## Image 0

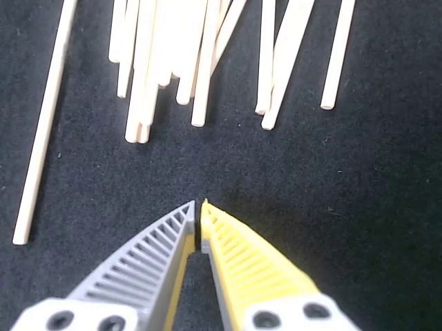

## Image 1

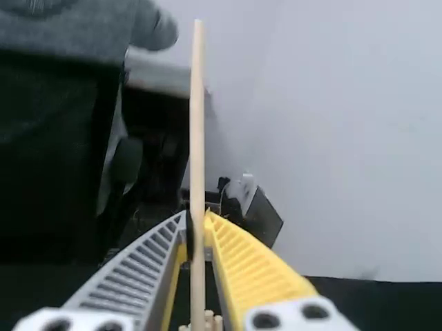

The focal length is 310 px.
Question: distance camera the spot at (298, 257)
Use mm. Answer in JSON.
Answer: {"value_mm": 1098}

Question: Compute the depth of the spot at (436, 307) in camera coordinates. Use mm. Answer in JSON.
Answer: {"value_mm": 519}

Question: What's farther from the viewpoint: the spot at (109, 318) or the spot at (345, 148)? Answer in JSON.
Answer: {"value": "spot at (345, 148)"}

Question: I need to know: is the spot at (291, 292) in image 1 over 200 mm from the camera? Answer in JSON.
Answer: {"value": false}

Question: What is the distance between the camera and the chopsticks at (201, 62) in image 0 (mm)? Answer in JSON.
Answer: {"value_mm": 150}

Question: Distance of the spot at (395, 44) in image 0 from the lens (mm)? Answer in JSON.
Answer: {"value_mm": 149}

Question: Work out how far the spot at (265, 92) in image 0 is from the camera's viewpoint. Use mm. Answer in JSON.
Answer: {"value_mm": 147}

